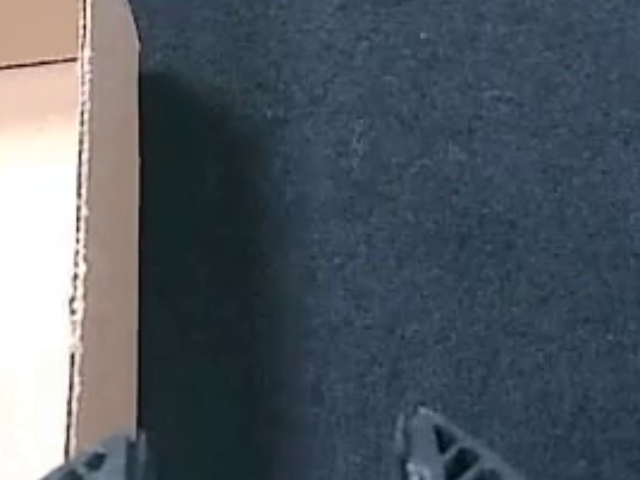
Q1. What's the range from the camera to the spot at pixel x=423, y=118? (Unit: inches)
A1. It's roughly 9.8 in from the lens.

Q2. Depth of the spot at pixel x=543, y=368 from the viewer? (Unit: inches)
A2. That's 8.5 in.

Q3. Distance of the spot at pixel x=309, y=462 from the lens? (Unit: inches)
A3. 8.2 in.

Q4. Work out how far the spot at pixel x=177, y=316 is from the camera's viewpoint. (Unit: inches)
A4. I'd say 9.0 in.

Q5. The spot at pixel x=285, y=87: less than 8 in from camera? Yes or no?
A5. no

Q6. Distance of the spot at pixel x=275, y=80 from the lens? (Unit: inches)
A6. Roughly 10.2 in.

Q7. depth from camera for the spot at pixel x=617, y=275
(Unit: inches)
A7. It's about 8.9 in away.

